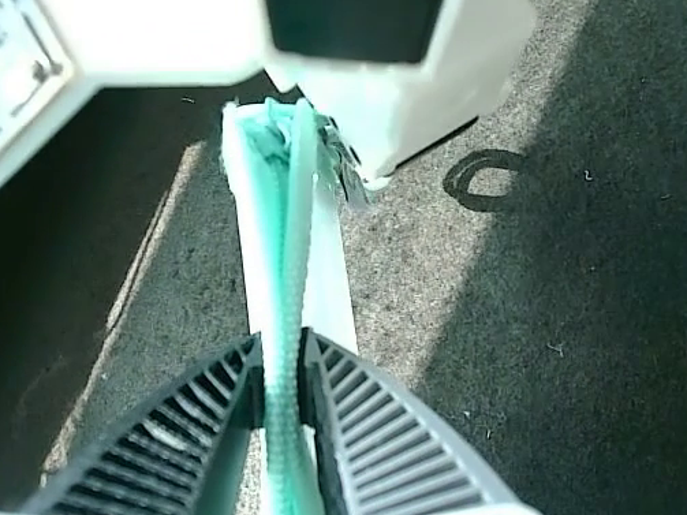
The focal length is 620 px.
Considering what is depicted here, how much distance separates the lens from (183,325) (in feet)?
1.20

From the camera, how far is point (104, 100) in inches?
17.50

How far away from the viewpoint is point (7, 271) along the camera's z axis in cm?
44.2

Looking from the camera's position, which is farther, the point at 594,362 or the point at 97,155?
the point at 97,155

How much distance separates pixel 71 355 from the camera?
398 mm

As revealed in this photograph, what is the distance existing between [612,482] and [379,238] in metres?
0.15

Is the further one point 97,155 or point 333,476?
point 97,155

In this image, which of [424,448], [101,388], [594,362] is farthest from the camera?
[101,388]

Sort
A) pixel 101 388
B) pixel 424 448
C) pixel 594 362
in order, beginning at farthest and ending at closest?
pixel 101 388, pixel 594 362, pixel 424 448

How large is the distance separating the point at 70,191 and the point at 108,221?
0.157ft

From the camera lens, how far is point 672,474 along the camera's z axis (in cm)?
24.9

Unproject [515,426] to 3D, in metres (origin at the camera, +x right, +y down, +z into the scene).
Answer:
(0.077, 0.076, 0.278)

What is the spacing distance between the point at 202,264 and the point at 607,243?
0.734 feet

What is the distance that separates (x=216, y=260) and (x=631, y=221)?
224 mm

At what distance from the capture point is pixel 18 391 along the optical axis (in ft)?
1.35

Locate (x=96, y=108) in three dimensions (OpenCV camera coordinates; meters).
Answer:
(-0.179, -0.108, 0.446)

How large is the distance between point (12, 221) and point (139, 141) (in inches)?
4.78

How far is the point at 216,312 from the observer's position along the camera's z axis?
14.16 inches

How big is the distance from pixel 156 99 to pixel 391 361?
0.819ft

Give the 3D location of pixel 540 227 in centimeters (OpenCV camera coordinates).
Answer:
(9.3, -1.4, 29.4)

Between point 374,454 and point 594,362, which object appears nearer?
point 374,454

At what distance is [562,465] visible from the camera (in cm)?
26.7

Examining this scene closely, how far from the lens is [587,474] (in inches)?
10.31
